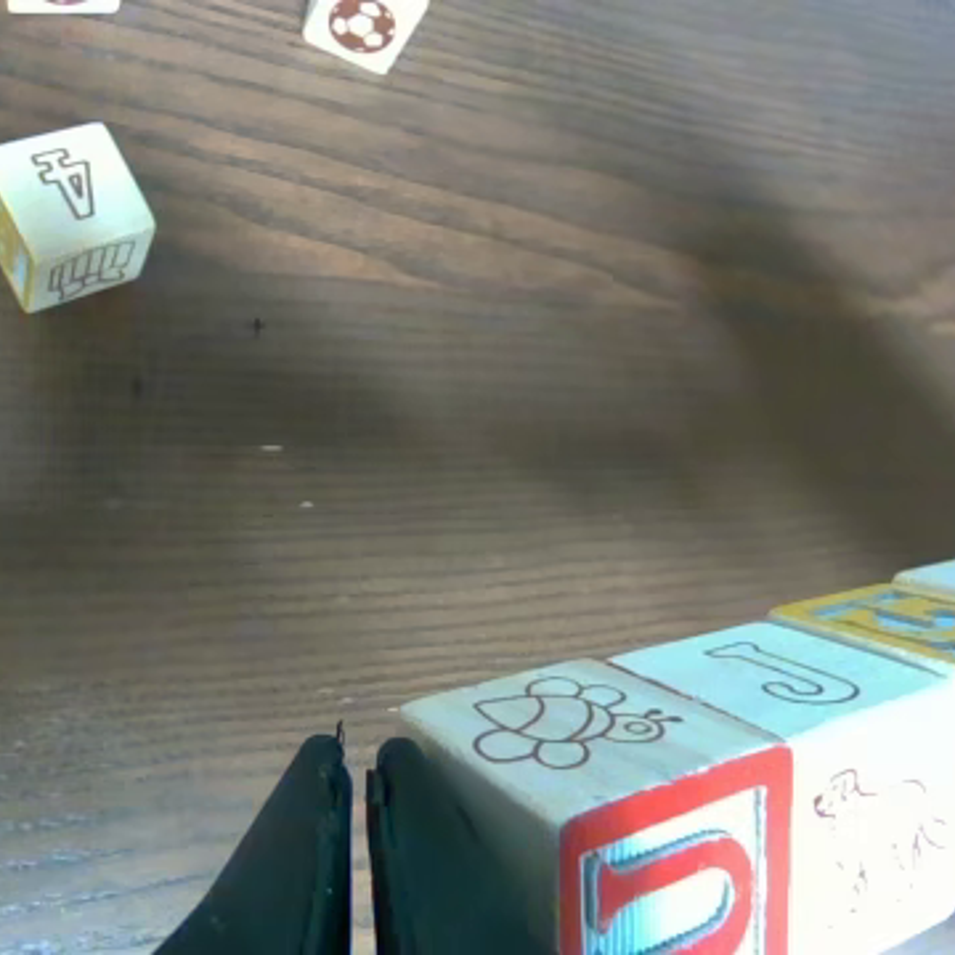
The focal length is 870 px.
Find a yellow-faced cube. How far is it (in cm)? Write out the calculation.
Position in the image: (67, 221)
Opposite edges: (38, 137), (90, 293)
Size in pixels = √((90 − 38)² + (293 − 137)²) = 164 px
Real size ≈ 3.6 cm
Depth = focal length × real size / size in pixels = 870 × 3.6 / 164 = 19.1 cm
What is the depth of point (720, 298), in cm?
31.6
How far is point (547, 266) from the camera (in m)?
0.28
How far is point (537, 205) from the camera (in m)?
0.29
